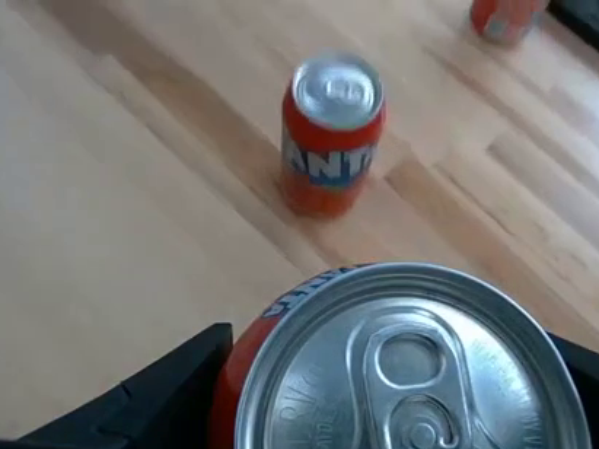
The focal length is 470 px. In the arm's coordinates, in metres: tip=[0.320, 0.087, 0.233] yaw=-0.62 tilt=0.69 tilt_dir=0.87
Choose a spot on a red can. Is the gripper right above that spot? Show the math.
Red can: at (405, 394)
Going straight down, the gripper lands at: (386, 343)
Offset right in the picture ≈ -0.004 m
Offset up in the picture ≈ -0.014 m
Picture right, in the arm's axes = (cos(yaw), sin(yaw)) = (cos(-0.62), sin(-0.62)) = (0.814, -0.581)
Picture up, in the arm's axes = (-sin(yaw), cos(yaw)) = (0.581, 0.814)
Move = offset right × picture right + offset up × picture up = -0.004 × (0.814, -0.581) + (-0.014) × (0.581, 0.814) = (-0.011, -0.009) m
Target = tip + move = (0.320, 0.087) + (-0.011, -0.009) = (0.309, 0.078) m
Distance to move = √((-0.011)² + (-0.009)²) = 0.014 m
Lined up (within 0.02 m)? 0.014 < 0.02, so yes
